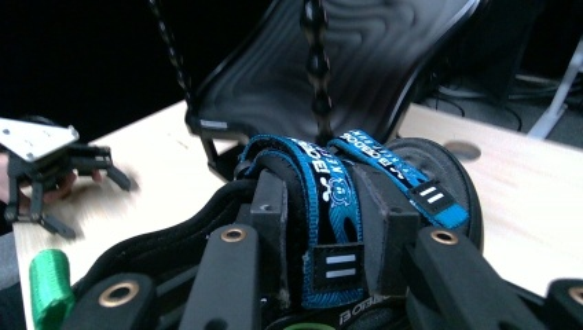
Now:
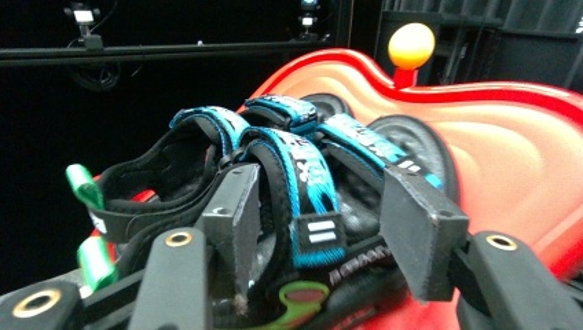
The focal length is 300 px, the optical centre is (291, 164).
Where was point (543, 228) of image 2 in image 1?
out of view
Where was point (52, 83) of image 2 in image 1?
out of view
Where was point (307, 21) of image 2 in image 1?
out of view
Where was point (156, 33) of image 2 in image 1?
out of view
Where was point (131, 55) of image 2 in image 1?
out of view
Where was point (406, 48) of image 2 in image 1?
out of view
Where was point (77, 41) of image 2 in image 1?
out of view
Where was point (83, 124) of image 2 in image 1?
[78, 27]
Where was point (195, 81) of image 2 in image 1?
out of view
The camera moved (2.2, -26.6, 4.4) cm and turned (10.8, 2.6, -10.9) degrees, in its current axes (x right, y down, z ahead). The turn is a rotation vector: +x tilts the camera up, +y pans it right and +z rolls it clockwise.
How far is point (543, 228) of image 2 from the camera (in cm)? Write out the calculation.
In image 1: out of view, so can't triangulate
Estimated depth ≈ 14.8 cm
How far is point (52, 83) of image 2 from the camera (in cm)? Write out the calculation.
In image 1: out of view, so can't triangulate
Estimated depth ≈ 91.4 cm
